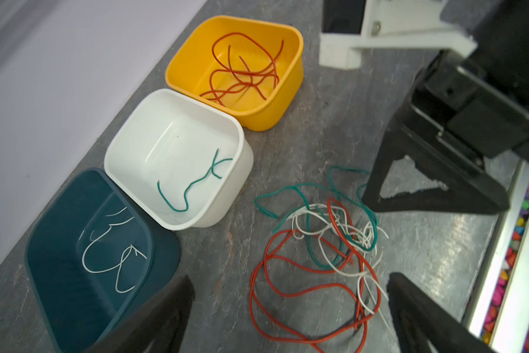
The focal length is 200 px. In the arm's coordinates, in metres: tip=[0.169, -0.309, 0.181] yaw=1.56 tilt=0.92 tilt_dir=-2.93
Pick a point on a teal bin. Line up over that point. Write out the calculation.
Teal bin: pixel (83, 305)
Where the gripper would land: (322, 276)
Error right in the picture ~ -0.349 m
Error up in the picture ~ -0.034 m
Picture right, in the arm's axes = (cos(yaw), sin(yaw)) = (cos(1.56), sin(1.56)) = (0.011, 1.000)
Picture up, in the arm's axes = (-sin(yaw), cos(yaw)) = (-1.000, 0.011)
Move = error right * picture right + error up * picture up = -0.349 * (0.011, 1.000) + (-0.034) * (-1.000, 0.011) = (0.030, -0.349) m
New position = tip + move = (0.169, -0.309) + (0.030, -0.349) = (0.199, -0.658) m
Distance to move = sqrt(0.030**2 + (-0.349)**2) = 0.350 m
Lined up to begin with (within 0.02 m)? 0.350 >= 0.02, so no
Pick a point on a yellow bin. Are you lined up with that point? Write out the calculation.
Yellow bin: pixel (192, 65)
Where the gripper would land: (322, 276)
Error right in the picture ~ -0.224 m
Error up in the picture ~ 0.361 m
Picture right, in the arm's axes = (cos(yaw), sin(yaw)) = (cos(1.56), sin(1.56)) = (0.011, 1.000)
Picture up, in the arm's axes = (-sin(yaw), cos(yaw)) = (-1.000, 0.011)
Move = error right * picture right + error up * picture up = -0.224 * (0.011, 1.000) + 0.361 * (-1.000, 0.011) = (-0.363, -0.220) m
New position = tip + move = (0.169, -0.309) + (-0.363, -0.220) = (-0.194, -0.529) m
Distance to move = sqrt((-0.363)**2 + (-0.220)**2) = 0.424 m
Lined up (within 0.02 m)? 0.424 >= 0.02, so no
